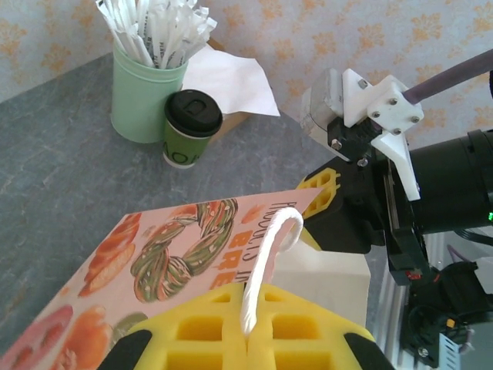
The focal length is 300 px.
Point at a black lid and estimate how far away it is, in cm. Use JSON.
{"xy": [192, 112], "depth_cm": 44.7}
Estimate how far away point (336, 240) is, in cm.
21.9
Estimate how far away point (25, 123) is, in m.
0.469
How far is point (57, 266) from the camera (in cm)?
38.0
